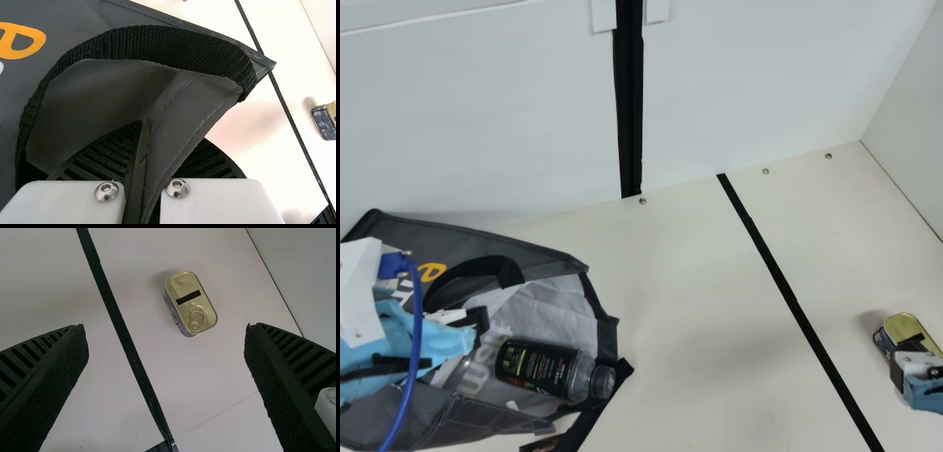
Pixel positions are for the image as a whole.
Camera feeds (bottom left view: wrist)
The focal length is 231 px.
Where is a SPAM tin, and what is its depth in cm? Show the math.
Location: (191, 302)
Edges: (175, 275), (203, 331)
Size in the image = √((203 − 175)² + (331 − 275)²) = 63 px
Physical size ≈ 10.0 cm
Distance = focal length × physical size / size in the image = 231 × 10.0 / 63 = 36.7 cm
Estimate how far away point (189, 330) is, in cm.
35.0
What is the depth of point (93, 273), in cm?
38.7
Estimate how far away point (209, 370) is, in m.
0.39
